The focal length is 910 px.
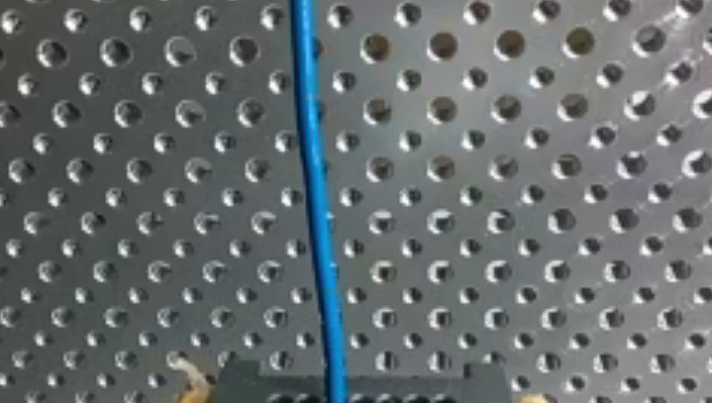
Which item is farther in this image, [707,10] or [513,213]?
[513,213]

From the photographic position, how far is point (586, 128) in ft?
0.947

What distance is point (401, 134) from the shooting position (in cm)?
29.3

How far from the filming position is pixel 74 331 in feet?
1.116

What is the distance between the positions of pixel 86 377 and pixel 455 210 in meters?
0.160

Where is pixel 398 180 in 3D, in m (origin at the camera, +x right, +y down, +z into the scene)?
(0.014, -0.007, 0.301)

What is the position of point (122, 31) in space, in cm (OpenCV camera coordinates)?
(-7.1, -5.1, 28.4)

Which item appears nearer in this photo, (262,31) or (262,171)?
(262,31)

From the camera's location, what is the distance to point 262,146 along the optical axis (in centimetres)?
29.8

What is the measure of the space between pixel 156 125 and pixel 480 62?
10.5 centimetres

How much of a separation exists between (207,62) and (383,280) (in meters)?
0.096

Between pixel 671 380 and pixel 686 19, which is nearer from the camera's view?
pixel 686 19

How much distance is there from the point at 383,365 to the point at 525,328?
5.5 centimetres

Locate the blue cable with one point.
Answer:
(313, 125)

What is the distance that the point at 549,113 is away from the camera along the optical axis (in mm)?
287

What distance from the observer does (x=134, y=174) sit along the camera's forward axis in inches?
12.16

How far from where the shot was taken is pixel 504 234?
30.8cm

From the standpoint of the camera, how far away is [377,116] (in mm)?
295
